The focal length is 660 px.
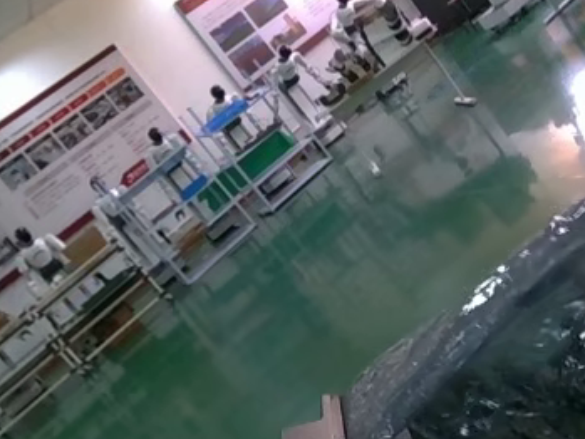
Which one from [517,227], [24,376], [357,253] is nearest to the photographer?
[517,227]

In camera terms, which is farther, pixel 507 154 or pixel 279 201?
pixel 279 201

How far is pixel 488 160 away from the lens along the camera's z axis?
4.280 meters

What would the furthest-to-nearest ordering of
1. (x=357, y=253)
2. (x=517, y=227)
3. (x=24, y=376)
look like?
(x=24, y=376)
(x=357, y=253)
(x=517, y=227)

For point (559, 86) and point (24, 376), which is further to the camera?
point (24, 376)

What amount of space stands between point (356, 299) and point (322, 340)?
344 millimetres

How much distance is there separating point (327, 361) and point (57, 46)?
230.44 inches

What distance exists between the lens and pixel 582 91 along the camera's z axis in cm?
414.9

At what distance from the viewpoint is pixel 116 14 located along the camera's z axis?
7831 millimetres

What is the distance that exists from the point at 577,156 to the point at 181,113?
5425mm

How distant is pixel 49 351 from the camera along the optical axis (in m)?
6.994

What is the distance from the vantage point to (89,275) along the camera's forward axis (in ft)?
22.987

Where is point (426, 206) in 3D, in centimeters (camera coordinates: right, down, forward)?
(89.1, -8.7, 434.0)

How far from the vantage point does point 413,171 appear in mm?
5188

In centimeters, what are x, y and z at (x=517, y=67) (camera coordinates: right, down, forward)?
(196.6, -132.7, 560.5)

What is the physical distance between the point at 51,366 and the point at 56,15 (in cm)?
399.3

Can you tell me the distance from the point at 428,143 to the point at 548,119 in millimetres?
1446

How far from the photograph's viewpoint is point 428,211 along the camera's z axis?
4226 mm

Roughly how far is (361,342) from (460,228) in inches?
35.33

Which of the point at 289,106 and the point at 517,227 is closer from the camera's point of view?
the point at 517,227

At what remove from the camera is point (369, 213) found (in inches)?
199.26

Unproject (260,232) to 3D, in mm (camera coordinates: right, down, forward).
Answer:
(-330, 124, 7017)

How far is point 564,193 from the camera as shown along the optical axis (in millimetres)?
3184
